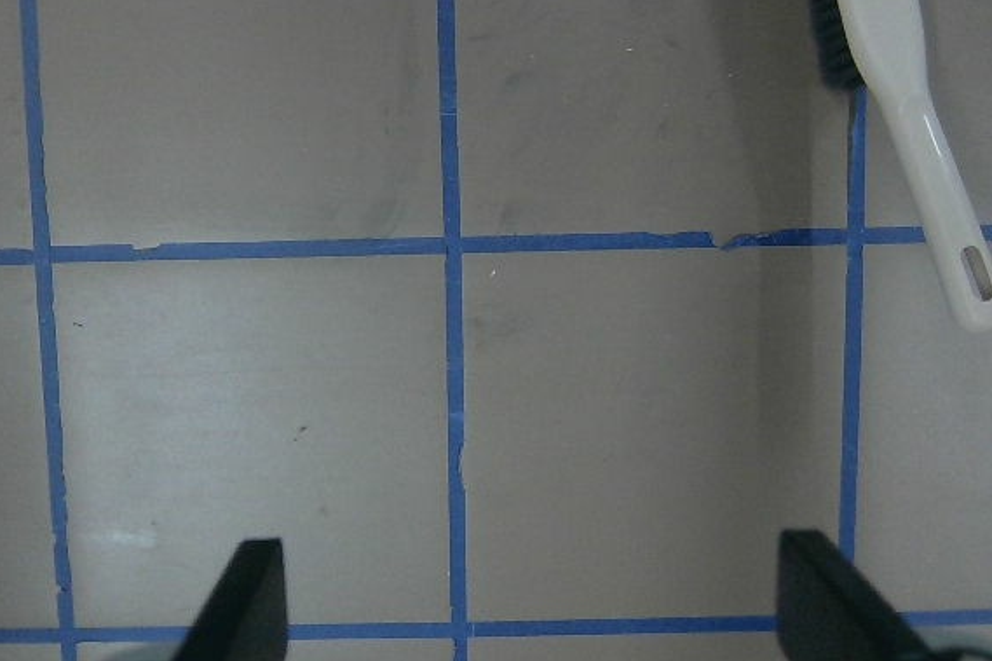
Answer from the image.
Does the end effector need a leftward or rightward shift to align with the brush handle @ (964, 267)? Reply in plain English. Right!
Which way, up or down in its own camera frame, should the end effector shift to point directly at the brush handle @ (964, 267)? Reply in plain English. Move up in the image.
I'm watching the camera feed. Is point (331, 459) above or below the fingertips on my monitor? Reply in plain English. In the photo, point (331, 459) is above the fingertips.
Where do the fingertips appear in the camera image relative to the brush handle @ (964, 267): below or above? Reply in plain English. In the camera image, the fingertips are below the brush handle @ (964, 267).
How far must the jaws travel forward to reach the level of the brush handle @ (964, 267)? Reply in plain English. 23.8 cm.
